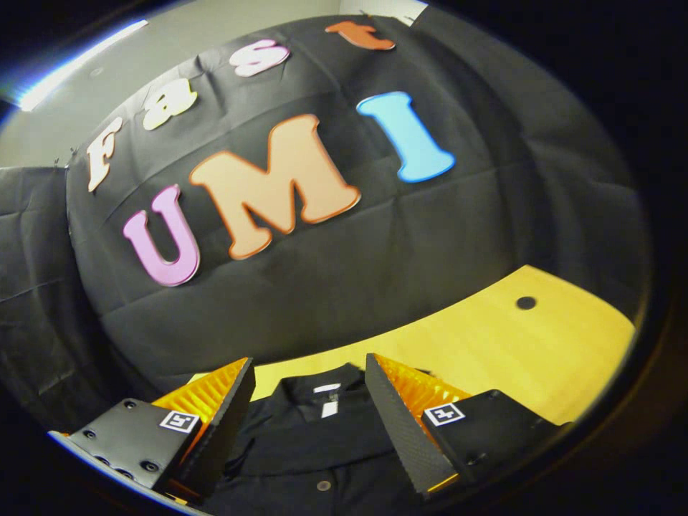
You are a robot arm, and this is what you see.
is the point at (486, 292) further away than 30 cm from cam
yep
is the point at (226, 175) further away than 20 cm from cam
yep
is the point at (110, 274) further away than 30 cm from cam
yep
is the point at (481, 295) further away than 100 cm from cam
nope
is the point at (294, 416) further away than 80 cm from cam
nope
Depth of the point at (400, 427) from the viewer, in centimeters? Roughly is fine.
about 7 cm
